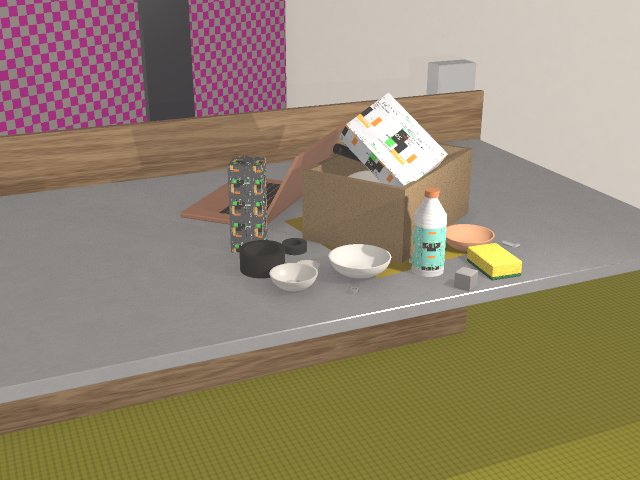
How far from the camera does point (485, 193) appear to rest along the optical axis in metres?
2.245

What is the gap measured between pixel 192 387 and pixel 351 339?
1.881 ft

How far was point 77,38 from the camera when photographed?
3.876 metres

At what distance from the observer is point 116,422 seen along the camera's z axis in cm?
251.8

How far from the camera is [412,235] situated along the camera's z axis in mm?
1826

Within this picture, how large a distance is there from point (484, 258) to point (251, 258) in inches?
19.45

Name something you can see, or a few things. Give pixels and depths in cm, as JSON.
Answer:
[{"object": "box", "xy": [392, 143], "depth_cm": 182.0}]

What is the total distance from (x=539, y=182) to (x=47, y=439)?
1.624 meters

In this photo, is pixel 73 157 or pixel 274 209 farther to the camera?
pixel 73 157

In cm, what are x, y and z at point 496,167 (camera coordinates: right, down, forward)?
(53.1, -21.8, 246.8)

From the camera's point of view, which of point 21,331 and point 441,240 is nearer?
point 21,331

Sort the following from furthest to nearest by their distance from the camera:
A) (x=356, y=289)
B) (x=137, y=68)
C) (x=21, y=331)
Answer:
(x=137, y=68) > (x=356, y=289) > (x=21, y=331)

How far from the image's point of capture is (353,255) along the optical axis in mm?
1800

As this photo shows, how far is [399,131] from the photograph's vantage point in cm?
183.6

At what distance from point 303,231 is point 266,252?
0.153 meters

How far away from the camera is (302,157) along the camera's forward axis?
1920 mm

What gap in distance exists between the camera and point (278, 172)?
2418 mm

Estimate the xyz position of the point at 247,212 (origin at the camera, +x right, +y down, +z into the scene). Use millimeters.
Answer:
(-161, -61, 1820)
